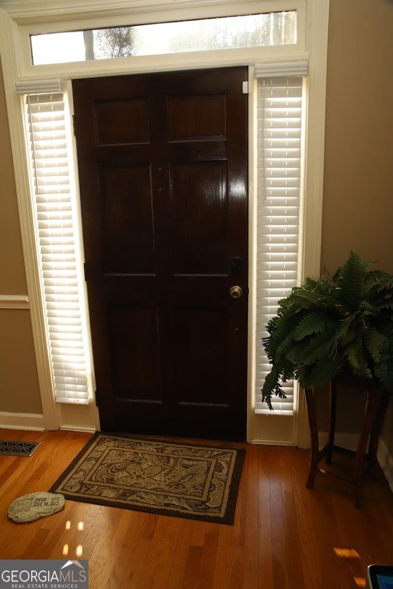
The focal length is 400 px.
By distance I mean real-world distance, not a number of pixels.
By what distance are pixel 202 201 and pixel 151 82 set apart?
719 millimetres

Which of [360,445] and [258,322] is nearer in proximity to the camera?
[360,445]

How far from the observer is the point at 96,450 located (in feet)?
8.43

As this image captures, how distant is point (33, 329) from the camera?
8.74 feet

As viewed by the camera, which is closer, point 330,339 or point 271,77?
point 330,339

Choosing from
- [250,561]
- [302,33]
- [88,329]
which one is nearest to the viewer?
[250,561]

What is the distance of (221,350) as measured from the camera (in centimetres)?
252

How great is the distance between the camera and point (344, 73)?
209 cm

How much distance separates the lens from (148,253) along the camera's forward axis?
2477 mm

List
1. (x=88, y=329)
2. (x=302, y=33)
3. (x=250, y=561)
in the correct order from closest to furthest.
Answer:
(x=250, y=561), (x=302, y=33), (x=88, y=329)

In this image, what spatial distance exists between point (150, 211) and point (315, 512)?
1866 mm

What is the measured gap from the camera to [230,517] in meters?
2.00

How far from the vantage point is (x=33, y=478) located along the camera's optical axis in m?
2.34

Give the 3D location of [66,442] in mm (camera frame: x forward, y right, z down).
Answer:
(2680, -870, 989)

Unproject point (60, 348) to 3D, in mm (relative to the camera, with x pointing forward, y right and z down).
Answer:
(2682, -907, 358)

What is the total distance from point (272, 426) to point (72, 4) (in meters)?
2.74

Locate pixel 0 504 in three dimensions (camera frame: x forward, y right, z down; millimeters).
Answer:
(2150, -1049, 1125)

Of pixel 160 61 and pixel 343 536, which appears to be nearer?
pixel 343 536

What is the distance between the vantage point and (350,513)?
79.4 inches

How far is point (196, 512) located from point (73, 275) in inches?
60.9

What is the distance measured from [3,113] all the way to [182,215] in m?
1.24

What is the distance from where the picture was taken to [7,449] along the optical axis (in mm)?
2631

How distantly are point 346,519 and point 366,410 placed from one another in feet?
1.81
